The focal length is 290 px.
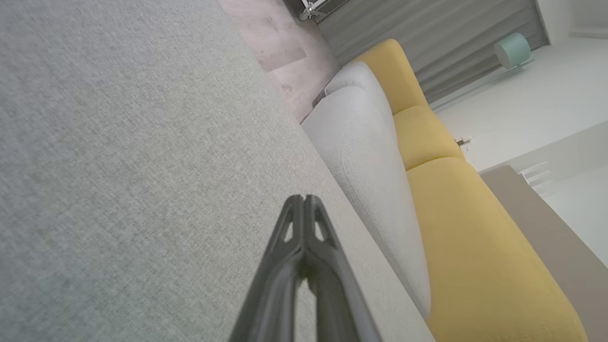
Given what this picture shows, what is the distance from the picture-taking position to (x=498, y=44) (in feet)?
9.170

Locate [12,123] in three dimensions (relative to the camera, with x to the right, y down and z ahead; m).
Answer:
(-0.116, -0.019, 0.110)

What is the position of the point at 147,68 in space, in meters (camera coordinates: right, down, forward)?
(-0.101, -0.066, 0.185)

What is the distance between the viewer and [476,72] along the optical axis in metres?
3.317

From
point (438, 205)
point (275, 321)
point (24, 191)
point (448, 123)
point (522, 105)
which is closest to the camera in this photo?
point (275, 321)

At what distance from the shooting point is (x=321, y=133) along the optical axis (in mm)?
839

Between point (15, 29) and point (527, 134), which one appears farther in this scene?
point (527, 134)

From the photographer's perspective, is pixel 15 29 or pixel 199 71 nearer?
pixel 15 29

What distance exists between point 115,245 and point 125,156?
1.83 inches

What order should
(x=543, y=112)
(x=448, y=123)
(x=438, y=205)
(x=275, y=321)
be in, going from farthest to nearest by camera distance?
(x=448, y=123) > (x=543, y=112) > (x=438, y=205) > (x=275, y=321)

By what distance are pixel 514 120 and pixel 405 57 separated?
1053mm

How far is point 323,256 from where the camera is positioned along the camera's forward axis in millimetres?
74

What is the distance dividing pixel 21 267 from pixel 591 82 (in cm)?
295.7

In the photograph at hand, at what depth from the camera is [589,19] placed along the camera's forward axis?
2.686 metres

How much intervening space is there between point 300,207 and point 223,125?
0.151 metres

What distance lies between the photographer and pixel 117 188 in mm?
134

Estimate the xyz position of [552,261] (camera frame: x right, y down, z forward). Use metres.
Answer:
(0.988, 0.358, 1.111)

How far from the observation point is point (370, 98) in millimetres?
1522

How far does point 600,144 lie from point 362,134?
1.720m

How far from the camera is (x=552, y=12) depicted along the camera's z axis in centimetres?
291.2

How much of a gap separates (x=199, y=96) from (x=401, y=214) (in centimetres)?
70.7

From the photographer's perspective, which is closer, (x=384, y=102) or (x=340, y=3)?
(x=384, y=102)

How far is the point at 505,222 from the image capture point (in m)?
1.046
